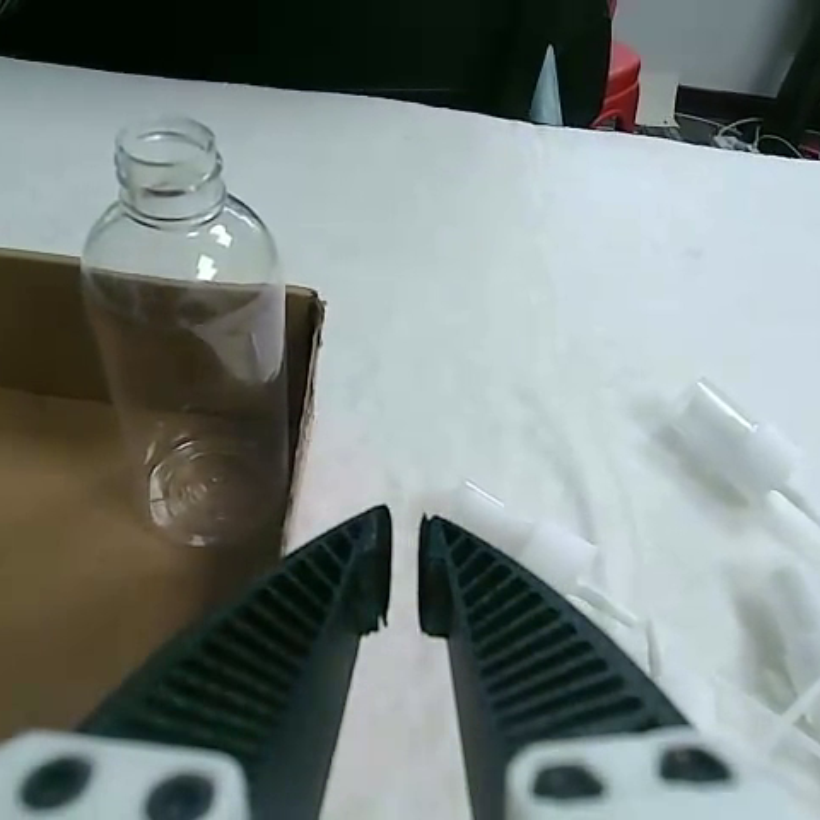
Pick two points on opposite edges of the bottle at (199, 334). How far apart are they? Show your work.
Real size: about 3.9 cm
Edges: (95, 337), (283, 333)
Apparent size = sqrt((283 - 95)^2 + (337 - 333)^2) = 188 px
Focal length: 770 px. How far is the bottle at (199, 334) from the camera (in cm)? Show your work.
Depth = focal length * real size / apparent size = 770 * 3.9 / 188 = 16.0 cm
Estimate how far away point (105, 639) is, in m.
0.189
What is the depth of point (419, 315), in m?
0.289
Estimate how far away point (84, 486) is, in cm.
21.7
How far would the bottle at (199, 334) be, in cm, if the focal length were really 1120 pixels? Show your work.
Depth = focal length * real size / apparent size = 1120 * 3.9 / 188 = 23.2 cm
